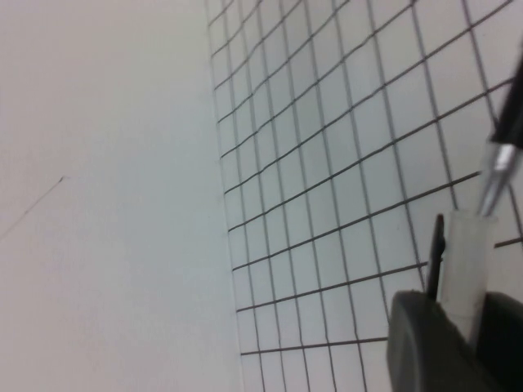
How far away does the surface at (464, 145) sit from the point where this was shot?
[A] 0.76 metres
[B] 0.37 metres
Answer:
[B] 0.37 metres
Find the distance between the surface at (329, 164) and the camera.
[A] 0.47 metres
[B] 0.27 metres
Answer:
[A] 0.47 metres
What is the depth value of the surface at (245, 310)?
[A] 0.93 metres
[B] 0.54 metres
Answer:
[B] 0.54 metres
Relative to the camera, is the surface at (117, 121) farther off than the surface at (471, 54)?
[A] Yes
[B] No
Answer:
[A] Yes
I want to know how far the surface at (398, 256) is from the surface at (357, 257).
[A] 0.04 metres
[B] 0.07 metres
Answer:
[A] 0.04 metres
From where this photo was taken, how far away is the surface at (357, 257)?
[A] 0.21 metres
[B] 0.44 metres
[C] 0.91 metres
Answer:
[B] 0.44 metres
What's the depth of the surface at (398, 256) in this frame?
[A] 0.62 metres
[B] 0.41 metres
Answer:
[B] 0.41 metres
